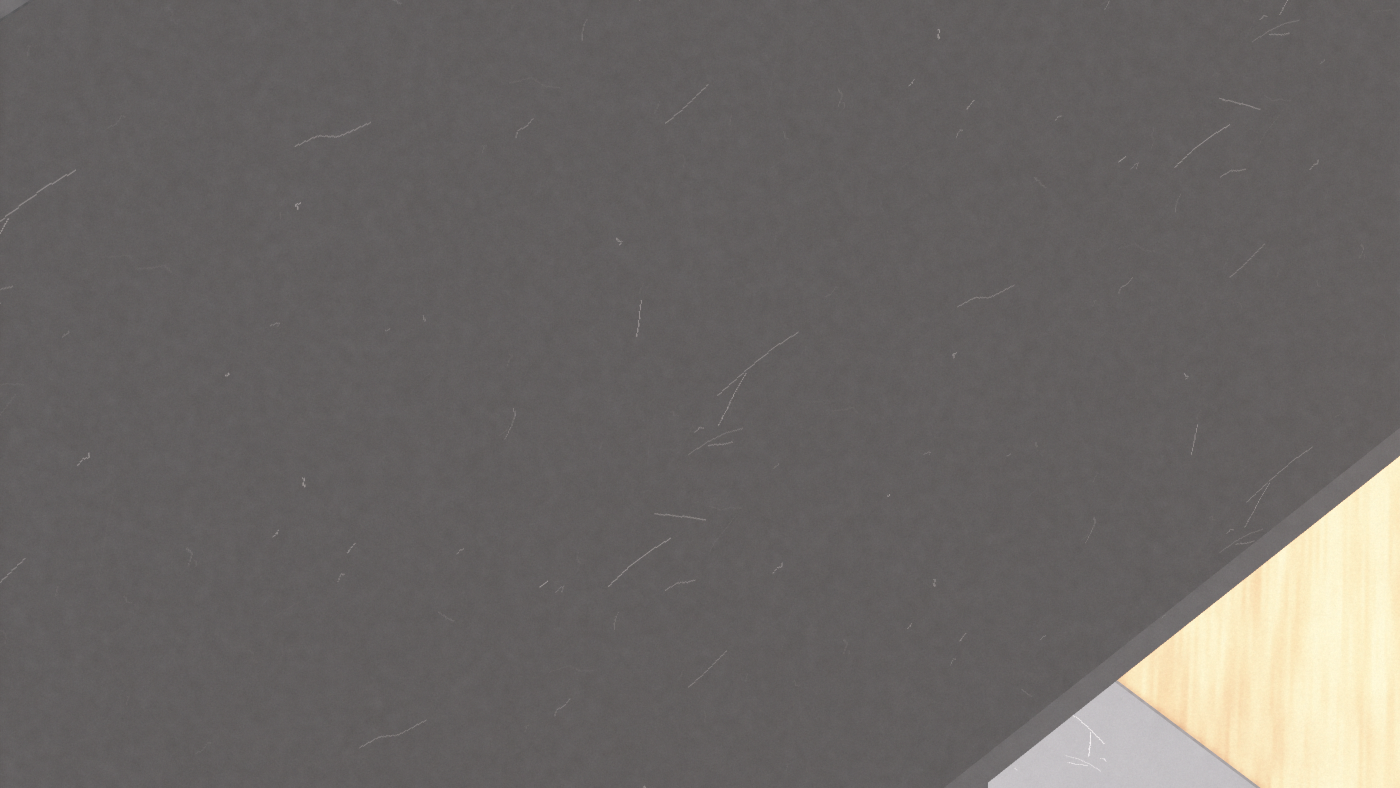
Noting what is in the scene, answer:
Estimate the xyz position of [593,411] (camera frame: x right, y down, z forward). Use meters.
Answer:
(-0.019, 0.003, 1.037)

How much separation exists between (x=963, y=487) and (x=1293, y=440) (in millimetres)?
121

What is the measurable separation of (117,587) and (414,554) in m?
0.07

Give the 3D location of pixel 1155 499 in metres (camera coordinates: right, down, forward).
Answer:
(0.095, 0.022, 1.215)

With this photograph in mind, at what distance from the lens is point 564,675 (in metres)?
1.08

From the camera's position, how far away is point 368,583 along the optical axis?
1.01 meters

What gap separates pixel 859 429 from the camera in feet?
3.64

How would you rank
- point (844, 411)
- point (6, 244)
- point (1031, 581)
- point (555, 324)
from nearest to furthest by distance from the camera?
point (6, 244)
point (555, 324)
point (844, 411)
point (1031, 581)

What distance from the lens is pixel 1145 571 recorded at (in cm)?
123.0

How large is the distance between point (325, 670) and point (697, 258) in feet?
0.32

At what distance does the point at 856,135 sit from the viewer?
1.05m

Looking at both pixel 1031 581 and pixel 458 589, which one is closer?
pixel 458 589

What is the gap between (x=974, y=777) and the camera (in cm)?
122.5

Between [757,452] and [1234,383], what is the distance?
0.529ft

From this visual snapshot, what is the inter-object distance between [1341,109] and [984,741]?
0.501 ft

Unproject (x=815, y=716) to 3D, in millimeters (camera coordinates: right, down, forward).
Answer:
(23, 64, 1159)

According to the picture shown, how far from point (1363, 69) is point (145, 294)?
1.120 ft

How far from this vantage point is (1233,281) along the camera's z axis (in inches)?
46.73

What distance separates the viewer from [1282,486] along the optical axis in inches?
49.40

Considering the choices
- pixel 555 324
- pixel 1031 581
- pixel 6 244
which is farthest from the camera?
pixel 1031 581

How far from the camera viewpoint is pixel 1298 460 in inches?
49.35

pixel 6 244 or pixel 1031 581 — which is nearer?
pixel 6 244
